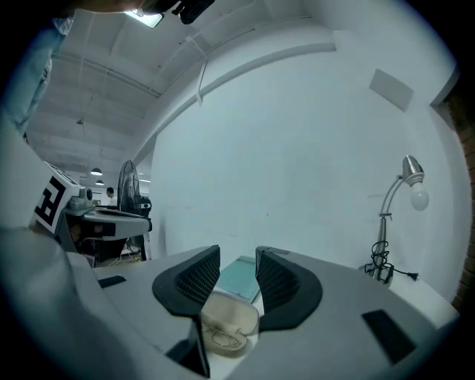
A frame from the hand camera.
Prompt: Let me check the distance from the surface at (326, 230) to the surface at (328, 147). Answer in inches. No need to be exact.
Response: 13

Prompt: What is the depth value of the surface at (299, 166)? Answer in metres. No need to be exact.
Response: 0.44

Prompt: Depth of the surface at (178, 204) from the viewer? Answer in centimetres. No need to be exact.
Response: 85

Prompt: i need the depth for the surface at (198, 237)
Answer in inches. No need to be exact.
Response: 28

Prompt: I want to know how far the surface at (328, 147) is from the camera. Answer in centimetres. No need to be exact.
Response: 38

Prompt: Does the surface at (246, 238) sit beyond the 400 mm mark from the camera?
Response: Yep

